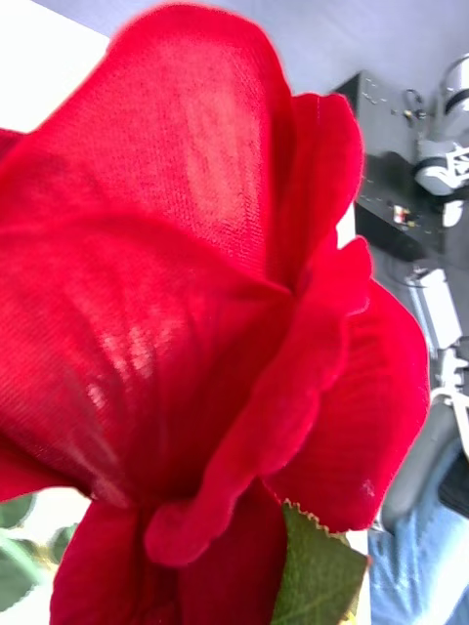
Is pixel (x=398, y=219) or is pixel (x=434, y=72) the farther one from the camera?
pixel (x=434, y=72)

camera distance: pixel (x=438, y=204) less than pixel (x=73, y=521)? Yes or no?
no

Give an estimate of the distance between pixel (x=436, y=196) and pixel (x=393, y=202).
32 cm

how far pixel (x=434, y=72) from pixel (x=342, y=40)
89 cm

Range to pixel (x=342, y=40)?
180 cm

Estimate the distance from the camera to pixel (x=393, y=202).
154 cm

How much is the distance from pixel (x=73, y=521) to pixel (x=438, y=204)?
195 cm

